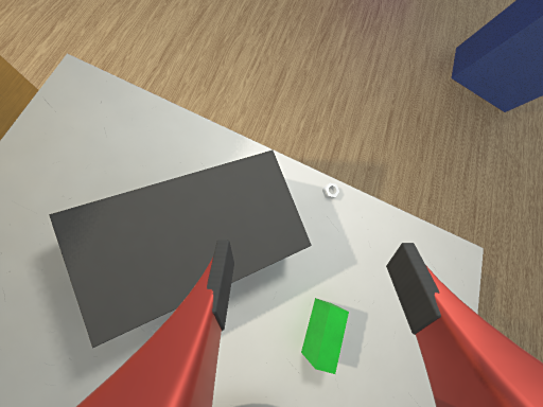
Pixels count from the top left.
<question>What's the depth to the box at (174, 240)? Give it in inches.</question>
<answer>9.9 inches</answer>
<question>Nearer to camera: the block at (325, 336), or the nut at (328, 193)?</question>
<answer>The block</answer>
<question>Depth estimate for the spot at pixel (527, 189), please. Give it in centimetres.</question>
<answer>163.9 centimetres</answer>
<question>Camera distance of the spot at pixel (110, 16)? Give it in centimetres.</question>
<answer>104.0 centimetres</answer>
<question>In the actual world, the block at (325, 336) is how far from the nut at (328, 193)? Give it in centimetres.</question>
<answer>23.3 centimetres</answer>
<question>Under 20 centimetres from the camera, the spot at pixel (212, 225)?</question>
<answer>Nope</answer>
